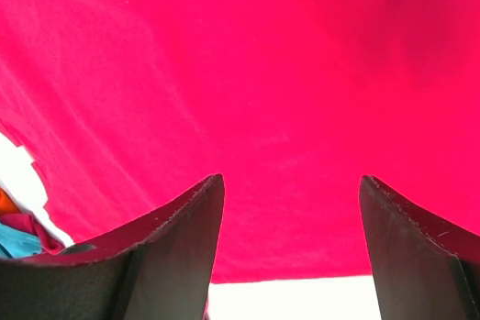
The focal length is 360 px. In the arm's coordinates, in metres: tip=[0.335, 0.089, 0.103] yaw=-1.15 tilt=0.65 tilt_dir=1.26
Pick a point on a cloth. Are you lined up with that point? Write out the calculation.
Cloth: pixel (299, 56)
Going straight down, the gripper lands at: (361, 112)
Offset right in the image ≈ -0.039 m
Offset up in the image ≈ 0.030 m
Image right, in the arm's axes = (cos(yaw), sin(yaw)) = (cos(-1.15), sin(-1.15)) = (0.408, -0.913)
Image up, in the arm's axes = (-sin(yaw), cos(yaw)) = (0.913, 0.408)
Move = offset right · image right + offset up · image up = -0.039 · (0.408, -0.913) + 0.030 · (0.913, 0.408) = (0.011, 0.048) m
Target = tip + move = (0.335, 0.089) + (0.011, 0.048) = (0.346, 0.137) m
Distance to move = √(0.011² + 0.048²) = 0.049 m
Lined up (within 0.02 m)? 0.049 ≥ 0.02, so no
